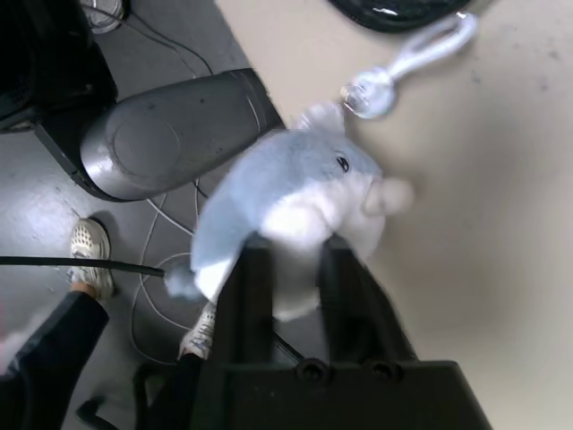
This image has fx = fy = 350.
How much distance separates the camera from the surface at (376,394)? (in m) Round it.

0.06 m

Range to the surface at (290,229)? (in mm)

124 mm

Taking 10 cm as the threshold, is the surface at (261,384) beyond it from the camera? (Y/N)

N

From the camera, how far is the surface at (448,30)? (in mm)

177 mm

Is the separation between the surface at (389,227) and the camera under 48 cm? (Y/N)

Y

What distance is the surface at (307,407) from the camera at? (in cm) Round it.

6 cm

